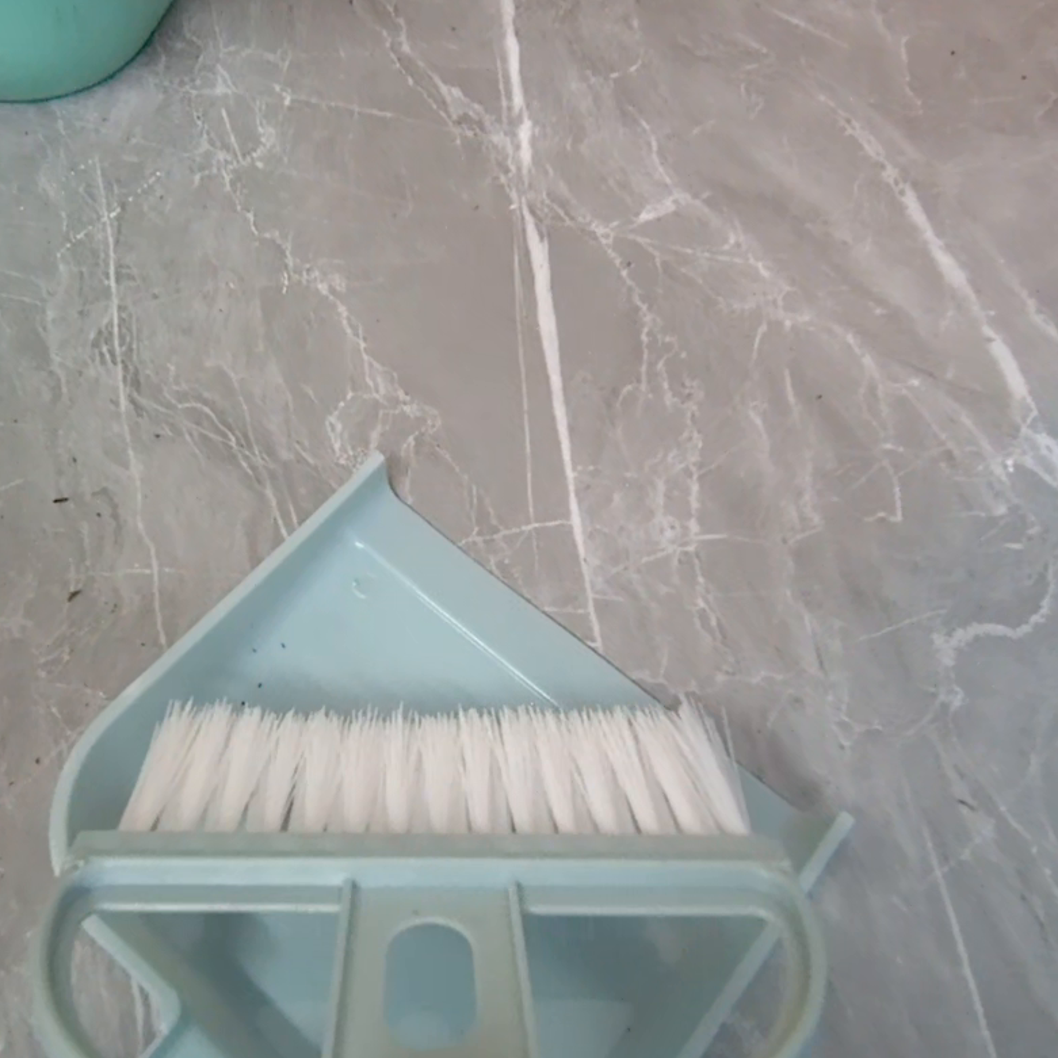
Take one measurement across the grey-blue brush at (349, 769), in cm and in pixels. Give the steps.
Actual span ≈ 9.8 cm
Edges: (141, 769), (735, 771)
Span in the image = √((735 - 141)² + (771 - 769)²) = 594 px
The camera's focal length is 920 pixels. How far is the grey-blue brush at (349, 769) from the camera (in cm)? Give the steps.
Depth = focal length · actual span / span in the image = 920 · 9.8 / 594 = 15.2 cm
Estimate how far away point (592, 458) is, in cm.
23.5
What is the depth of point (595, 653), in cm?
21.2
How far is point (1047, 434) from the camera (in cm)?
24.4
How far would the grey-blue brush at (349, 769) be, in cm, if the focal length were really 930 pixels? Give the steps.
Depth = focal length · actual span / span in the image = 930 · 9.8 / 594 = 15.3 cm
